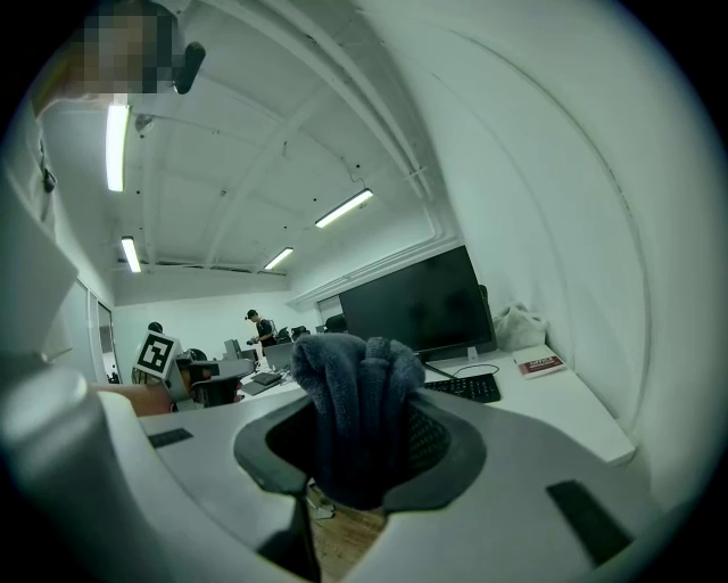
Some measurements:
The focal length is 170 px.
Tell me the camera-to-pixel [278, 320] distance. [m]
5.22 meters

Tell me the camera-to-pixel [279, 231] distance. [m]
3.79 meters

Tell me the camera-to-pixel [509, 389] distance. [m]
0.37 meters

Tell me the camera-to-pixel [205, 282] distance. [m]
3.70 meters

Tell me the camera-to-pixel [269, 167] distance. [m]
2.03 meters

